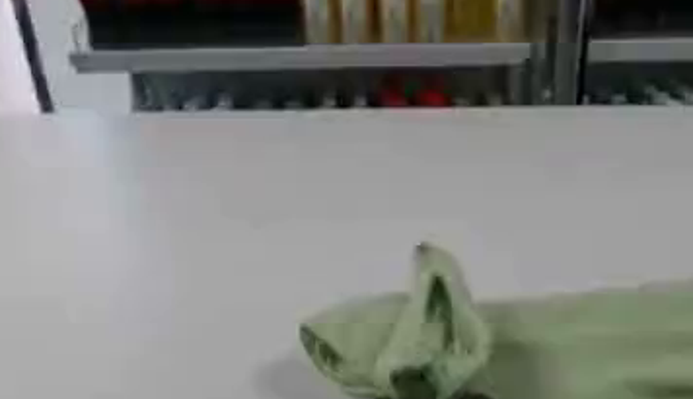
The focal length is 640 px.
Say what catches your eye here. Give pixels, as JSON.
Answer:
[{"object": "green cloth", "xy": [409, 339]}]

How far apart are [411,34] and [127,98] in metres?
0.873

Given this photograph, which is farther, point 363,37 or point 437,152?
point 363,37

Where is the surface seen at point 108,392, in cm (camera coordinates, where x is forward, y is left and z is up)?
(24.8, 9.1, -7.4)

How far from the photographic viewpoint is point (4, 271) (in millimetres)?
341

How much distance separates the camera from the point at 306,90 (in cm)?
152.3

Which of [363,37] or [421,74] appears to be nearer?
[363,37]

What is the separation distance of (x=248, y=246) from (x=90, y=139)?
0.253m

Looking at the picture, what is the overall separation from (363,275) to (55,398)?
0.146m

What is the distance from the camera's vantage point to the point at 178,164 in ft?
1.568

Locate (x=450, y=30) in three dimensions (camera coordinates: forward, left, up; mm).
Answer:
(1257, -203, 324)

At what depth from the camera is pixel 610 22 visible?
1.234m

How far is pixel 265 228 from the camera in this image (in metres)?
0.377

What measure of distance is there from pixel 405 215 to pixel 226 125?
0.237 m

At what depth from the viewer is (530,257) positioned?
32.9cm

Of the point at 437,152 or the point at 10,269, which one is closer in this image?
the point at 10,269

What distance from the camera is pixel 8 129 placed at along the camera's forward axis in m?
0.574

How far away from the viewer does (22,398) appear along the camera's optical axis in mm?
248
